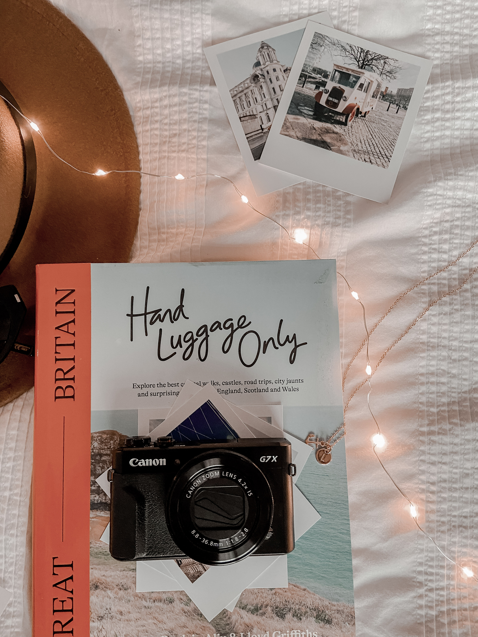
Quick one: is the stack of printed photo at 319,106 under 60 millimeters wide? nope
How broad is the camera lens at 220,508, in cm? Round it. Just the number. 6
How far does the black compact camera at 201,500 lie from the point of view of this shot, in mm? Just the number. 332
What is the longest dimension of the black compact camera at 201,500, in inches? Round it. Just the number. 4
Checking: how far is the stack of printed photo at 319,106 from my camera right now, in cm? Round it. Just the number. 39
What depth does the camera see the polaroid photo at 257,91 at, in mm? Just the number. 391
